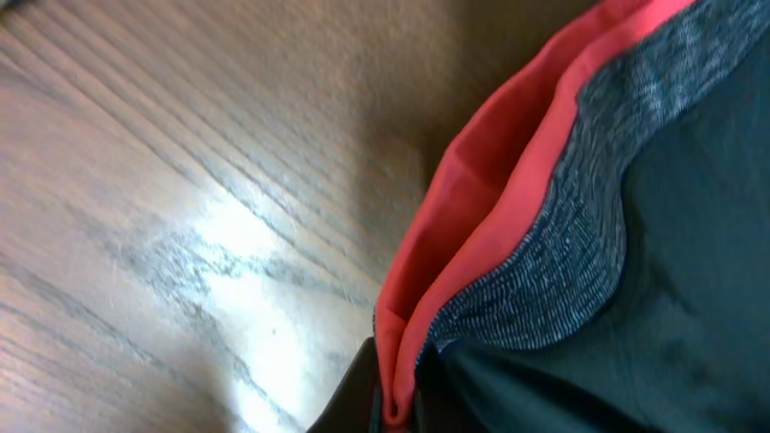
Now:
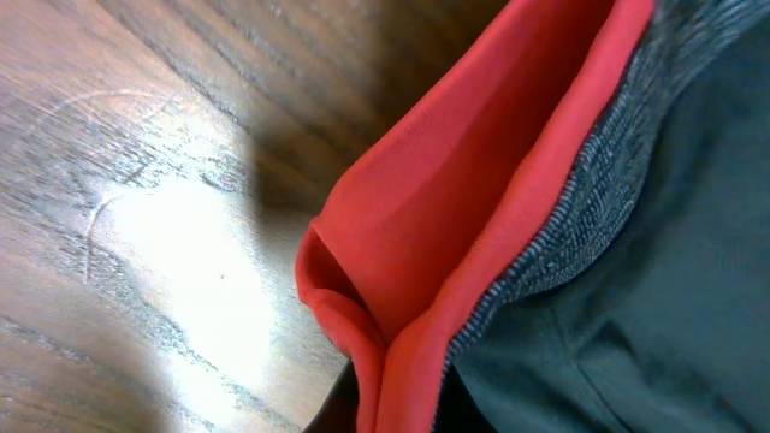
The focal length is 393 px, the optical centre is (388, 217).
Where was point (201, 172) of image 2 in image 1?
[265, 269]
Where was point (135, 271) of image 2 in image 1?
[223, 327]
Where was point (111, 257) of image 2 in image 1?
[210, 319]
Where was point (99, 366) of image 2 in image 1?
[195, 388]
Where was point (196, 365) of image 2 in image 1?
[254, 391]
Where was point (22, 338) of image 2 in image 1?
[155, 367]
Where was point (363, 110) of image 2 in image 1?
[361, 232]
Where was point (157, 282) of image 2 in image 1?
[234, 334]
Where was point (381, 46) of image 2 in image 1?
[371, 196]
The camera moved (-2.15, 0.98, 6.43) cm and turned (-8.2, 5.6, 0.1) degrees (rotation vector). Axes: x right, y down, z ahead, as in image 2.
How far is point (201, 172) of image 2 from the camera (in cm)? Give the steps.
Same point in image 1: (265, 269)
Lens distortion: small
With the camera's turn undone = (265, 269) rotated by (8.2, -5.6, -0.1) degrees = (223, 214)
Shift in y = 214 - 172 = 42 px
Pixels from centre = 214 - 217 = -3 px
Depth = (focal length · move down - pixels from centre · move ahead) / shift = (393 · 0.98 - (-3) · 6.43) / 42 = (385.14 - (-19.29)) / 42 = 404.43 / 42 = 9.6 cm
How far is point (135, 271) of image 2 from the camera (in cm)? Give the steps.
Same point in image 1: (223, 327)
Lens distortion: small
With the camera's turn undone = (223, 327) rotated by (8.2, -5.6, -0.1) degrees = (182, 272)
Shift in x = 182 - 135 = 47 px
Pixels from centre = 182 - 388 = -206 px
Depth = (focal length · move right - pixels from centre · move ahead) / shift = (393 · (-2.15) - (-206) · 6.43) / 47 = (-844.95 - (-1324.58)) / 47 = 479.63 / 47 = 10.2 cm
